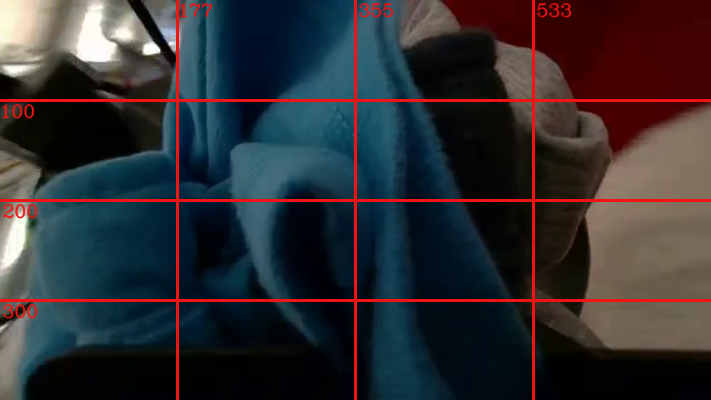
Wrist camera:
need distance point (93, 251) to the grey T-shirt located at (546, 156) 117 mm
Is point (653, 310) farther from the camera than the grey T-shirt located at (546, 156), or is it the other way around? point (653, 310)
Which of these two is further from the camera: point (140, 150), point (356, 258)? point (140, 150)
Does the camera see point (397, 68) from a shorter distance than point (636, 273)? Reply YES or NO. YES
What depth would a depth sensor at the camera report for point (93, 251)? 78 mm
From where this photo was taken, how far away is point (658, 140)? 347 mm
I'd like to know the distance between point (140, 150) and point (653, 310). 410 mm
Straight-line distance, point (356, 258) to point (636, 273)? 370 mm
